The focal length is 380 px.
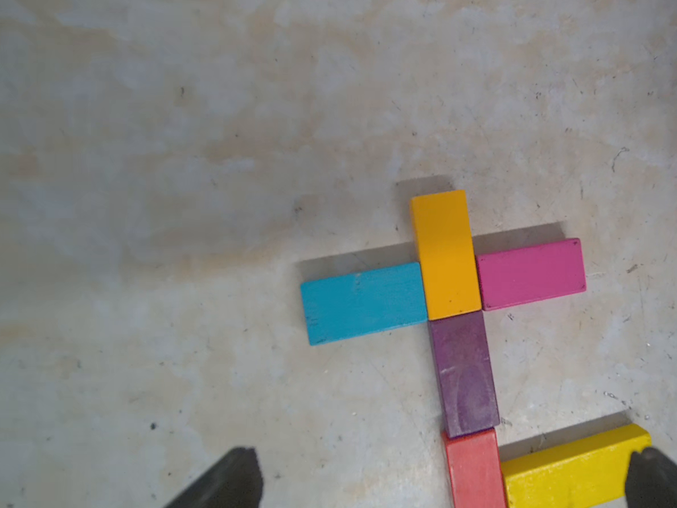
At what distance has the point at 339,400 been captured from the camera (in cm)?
20.8

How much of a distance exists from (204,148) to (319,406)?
0.135 meters

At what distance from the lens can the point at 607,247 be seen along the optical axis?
19.5cm

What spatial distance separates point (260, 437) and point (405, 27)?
0.214m

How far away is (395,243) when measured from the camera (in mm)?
204

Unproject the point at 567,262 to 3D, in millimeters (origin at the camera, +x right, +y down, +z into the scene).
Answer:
(123, 5, 184)

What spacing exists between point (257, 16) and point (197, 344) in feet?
0.513

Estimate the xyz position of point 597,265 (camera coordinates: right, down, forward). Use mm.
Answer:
(151, 7, 196)

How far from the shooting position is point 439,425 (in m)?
0.205

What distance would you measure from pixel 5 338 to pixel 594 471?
0.973 ft

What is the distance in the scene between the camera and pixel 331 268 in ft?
0.677

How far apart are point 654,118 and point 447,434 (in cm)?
21.1

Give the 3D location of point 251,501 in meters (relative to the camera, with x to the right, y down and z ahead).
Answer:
(-0.019, 0.055, 0.100)

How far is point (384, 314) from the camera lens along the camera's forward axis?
0.192 metres

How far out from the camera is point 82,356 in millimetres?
215

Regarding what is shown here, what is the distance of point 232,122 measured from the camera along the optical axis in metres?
0.207

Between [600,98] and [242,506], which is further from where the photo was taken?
[600,98]

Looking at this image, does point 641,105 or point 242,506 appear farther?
point 641,105

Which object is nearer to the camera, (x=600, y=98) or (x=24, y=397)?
(x=600, y=98)

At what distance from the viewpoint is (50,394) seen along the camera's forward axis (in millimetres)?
217

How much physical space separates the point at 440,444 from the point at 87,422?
0.172 metres
